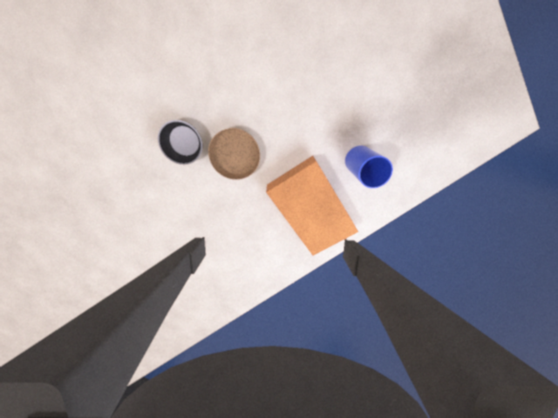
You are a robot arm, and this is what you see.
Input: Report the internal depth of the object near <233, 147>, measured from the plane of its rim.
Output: 2 cm
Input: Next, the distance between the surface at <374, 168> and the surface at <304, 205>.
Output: 15 cm
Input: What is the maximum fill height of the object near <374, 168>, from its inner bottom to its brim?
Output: 9 cm
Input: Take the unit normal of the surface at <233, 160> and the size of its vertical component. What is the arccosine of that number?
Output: 0 degrees
